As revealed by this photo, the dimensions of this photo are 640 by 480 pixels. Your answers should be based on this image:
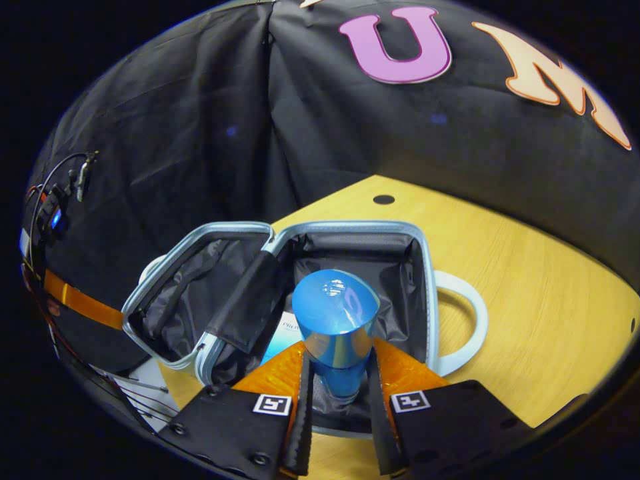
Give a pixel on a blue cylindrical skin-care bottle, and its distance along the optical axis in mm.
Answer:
(335, 326), 70 mm

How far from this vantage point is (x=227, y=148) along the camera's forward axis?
747 mm

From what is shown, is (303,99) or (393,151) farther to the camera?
(303,99)

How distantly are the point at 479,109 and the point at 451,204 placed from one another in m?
0.29

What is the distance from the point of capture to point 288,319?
27.7cm

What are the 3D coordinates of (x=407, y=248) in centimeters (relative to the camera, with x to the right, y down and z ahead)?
(13.6, 1.4, 31.5)

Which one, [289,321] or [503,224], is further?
[503,224]

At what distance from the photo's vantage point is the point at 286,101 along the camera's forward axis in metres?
0.67

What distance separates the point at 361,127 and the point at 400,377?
2.157 ft

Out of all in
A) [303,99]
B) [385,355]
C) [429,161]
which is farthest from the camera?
[303,99]

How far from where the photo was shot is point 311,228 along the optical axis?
1.176 ft

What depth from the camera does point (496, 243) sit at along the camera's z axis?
322mm

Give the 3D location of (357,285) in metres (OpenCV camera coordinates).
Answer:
(0.015, 0.021, 0.082)

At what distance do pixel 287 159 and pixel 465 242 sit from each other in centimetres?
80.4

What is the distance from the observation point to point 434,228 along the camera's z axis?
0.40 metres

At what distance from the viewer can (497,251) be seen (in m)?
0.30

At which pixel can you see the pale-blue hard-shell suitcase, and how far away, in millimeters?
(427,293), 205 millimeters

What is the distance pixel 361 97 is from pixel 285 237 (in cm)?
48.9

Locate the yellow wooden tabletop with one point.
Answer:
(533, 279)

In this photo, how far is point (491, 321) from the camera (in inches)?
8.14
